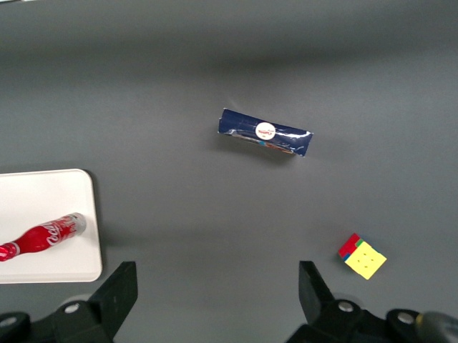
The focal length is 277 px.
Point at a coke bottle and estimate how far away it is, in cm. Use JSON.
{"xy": [40, 238], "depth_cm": 52.2}
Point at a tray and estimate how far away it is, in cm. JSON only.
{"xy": [43, 193], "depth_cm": 64.6}
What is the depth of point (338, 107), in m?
0.562
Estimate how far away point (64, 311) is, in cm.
9.6
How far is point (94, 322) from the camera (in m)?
0.098
